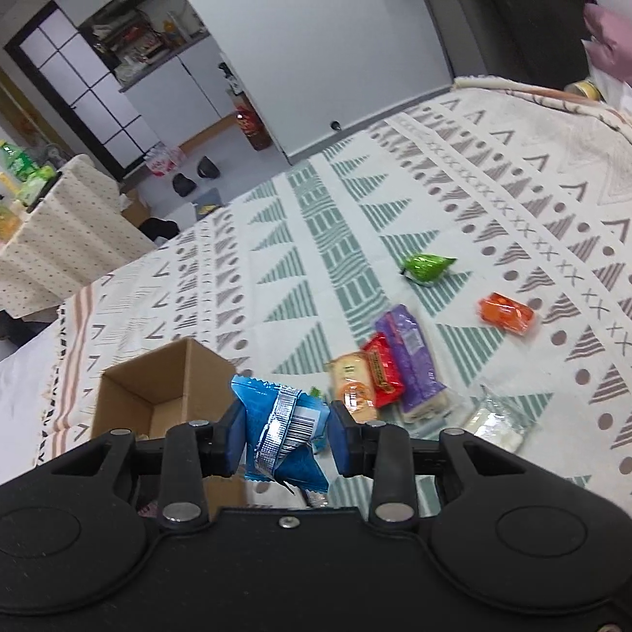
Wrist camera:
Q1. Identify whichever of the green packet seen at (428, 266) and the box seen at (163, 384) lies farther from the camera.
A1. The box

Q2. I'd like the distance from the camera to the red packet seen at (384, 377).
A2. 314 mm

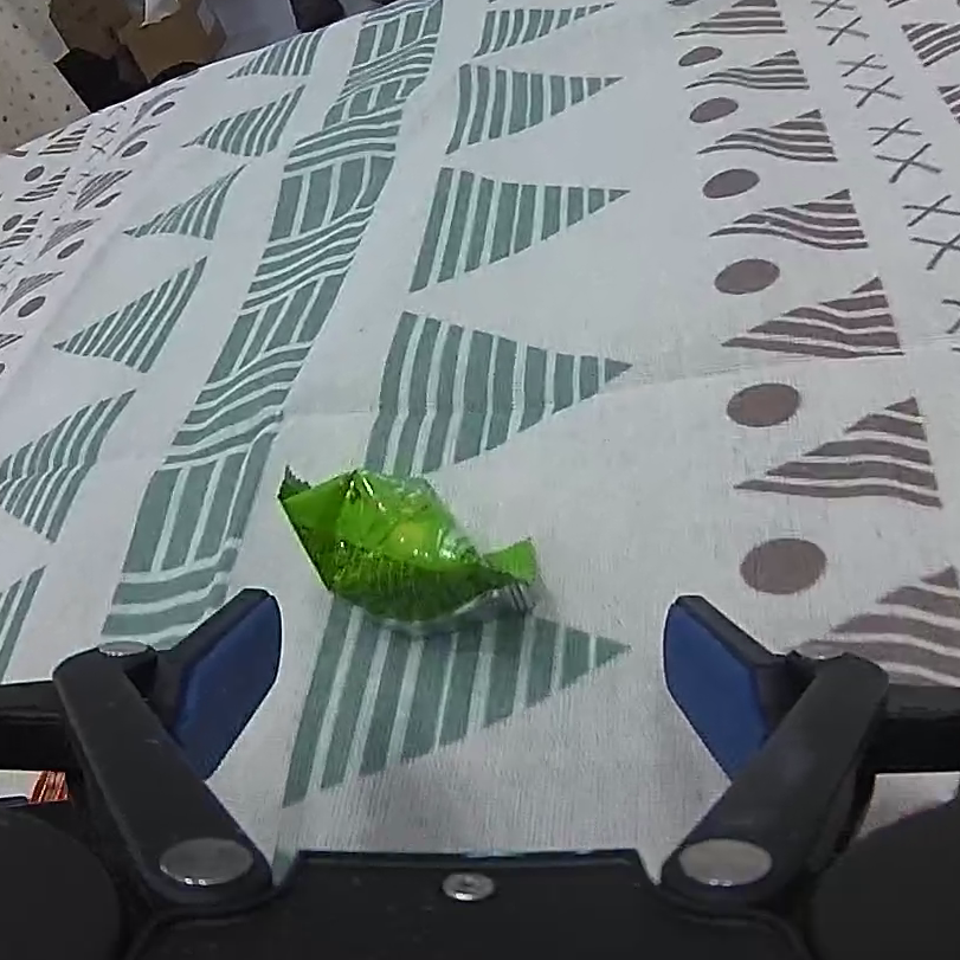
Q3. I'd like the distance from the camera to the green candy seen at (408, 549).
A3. 179 mm

